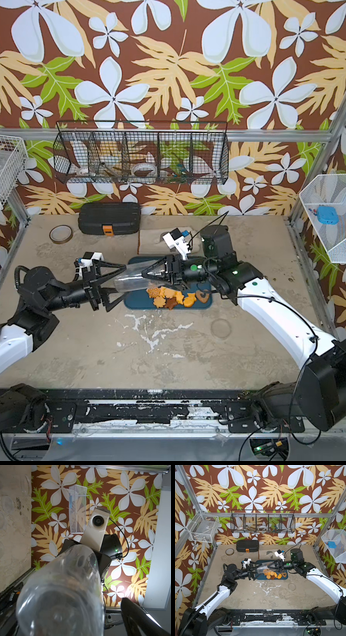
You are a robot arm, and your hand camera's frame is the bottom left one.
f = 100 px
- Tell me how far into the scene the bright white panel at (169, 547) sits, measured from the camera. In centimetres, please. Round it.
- 88 cm
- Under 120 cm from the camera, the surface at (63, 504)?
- yes
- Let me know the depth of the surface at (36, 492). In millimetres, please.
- 655 mm
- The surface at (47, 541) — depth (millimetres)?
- 715 mm
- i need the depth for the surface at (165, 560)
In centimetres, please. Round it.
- 89 cm
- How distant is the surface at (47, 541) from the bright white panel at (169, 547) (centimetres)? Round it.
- 99 cm
